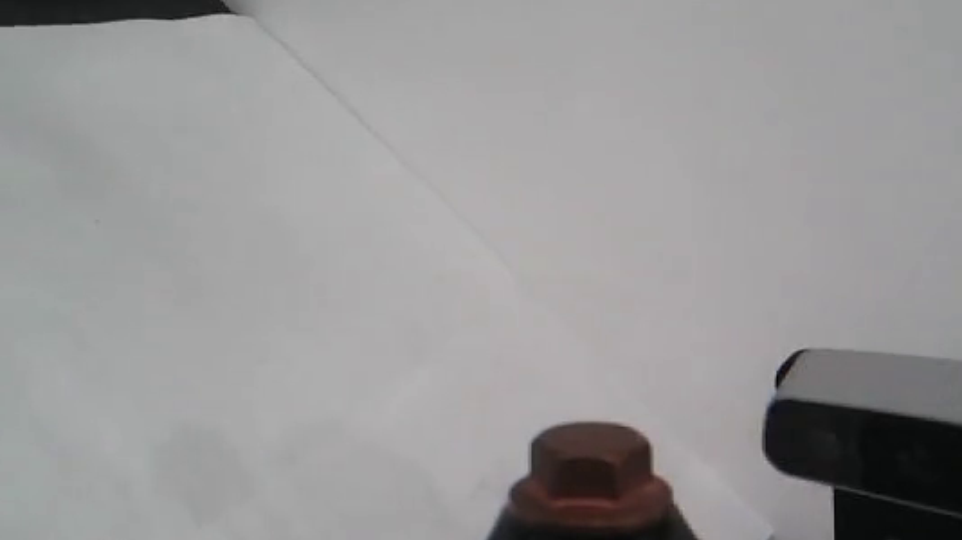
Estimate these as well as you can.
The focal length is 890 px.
Can I get the width of the copper-coloured bolt at column 589, row 481? Use a full sentence. Answer: The real-world width of the copper-coloured bolt at column 589, row 481 is close to 0.7 inches.
